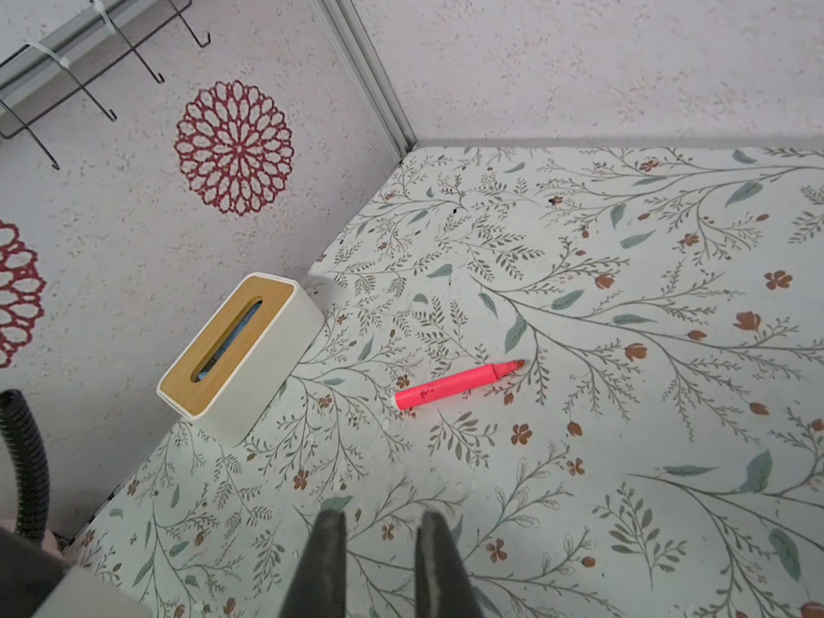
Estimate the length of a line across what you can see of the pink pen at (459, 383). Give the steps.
Actual size ≈ 11.8 cm
Opposite edges: (395, 403), (524, 363)
Size in the image = √((524 − 395)² + (403 − 363)²) = 135 px
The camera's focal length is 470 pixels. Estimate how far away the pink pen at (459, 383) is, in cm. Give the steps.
Distance from the camera = focal length × actual size ÷ size in the image = 470 × 11.8 ÷ 135 = 41.1 cm
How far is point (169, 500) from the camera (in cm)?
50.6
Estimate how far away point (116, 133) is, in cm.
56.4
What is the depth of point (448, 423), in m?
0.399
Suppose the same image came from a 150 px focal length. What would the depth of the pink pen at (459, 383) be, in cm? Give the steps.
Distance from the camera = focal length × actual size ÷ size in the image = 150 × 11.8 ÷ 135 = 13.1 cm
